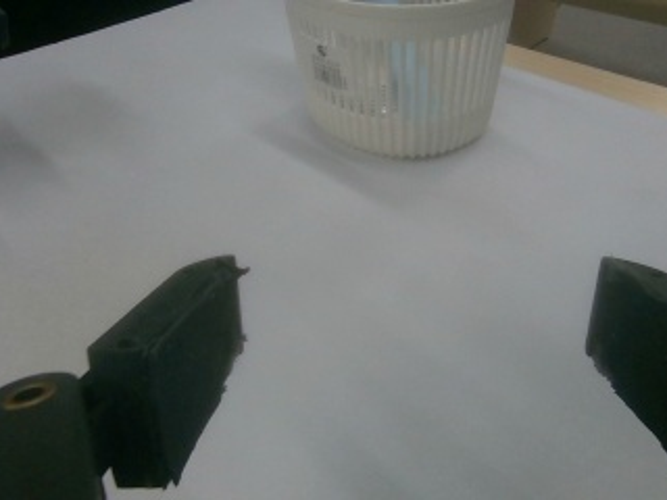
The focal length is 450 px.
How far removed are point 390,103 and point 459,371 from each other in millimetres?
172

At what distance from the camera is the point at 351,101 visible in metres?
0.30

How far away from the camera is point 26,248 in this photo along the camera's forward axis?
0.930 ft

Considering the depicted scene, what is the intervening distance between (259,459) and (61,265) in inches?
6.71

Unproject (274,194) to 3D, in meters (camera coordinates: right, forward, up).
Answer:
(-0.038, 0.300, 0.036)

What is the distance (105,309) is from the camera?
244 mm

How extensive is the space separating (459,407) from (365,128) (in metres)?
0.20

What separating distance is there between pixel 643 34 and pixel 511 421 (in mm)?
2379

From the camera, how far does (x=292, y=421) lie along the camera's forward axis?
18.9cm

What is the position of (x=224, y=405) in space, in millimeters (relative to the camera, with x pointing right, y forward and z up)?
(-46, 197, -66)

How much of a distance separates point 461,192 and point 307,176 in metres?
0.10

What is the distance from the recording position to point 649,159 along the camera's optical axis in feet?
0.96

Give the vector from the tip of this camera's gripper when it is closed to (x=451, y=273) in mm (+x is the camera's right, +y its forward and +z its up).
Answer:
(44, 126, -6)

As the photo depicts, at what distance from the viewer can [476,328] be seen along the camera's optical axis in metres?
0.21

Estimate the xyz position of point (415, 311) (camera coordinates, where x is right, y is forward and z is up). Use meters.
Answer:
(0.041, 0.222, -0.030)

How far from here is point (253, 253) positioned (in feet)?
0.86

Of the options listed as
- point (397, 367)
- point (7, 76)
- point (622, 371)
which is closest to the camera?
point (622, 371)

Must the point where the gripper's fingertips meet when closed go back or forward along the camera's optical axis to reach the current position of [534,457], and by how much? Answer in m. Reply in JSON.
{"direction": "forward", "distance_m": 0.056}

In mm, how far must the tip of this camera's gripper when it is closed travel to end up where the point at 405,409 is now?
98

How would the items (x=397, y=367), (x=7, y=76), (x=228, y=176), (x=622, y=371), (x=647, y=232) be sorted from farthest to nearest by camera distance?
(x=7, y=76) → (x=228, y=176) → (x=647, y=232) → (x=397, y=367) → (x=622, y=371)

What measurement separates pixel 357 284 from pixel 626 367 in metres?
0.16

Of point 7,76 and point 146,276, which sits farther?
point 7,76

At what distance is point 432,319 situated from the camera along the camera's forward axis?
21.7 centimetres

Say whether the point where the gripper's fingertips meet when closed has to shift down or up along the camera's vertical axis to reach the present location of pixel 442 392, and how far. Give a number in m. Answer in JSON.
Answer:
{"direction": "down", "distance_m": 0.055}

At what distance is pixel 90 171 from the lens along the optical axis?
339 millimetres

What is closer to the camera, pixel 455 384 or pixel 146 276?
pixel 455 384

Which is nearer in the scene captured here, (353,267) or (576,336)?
(576,336)
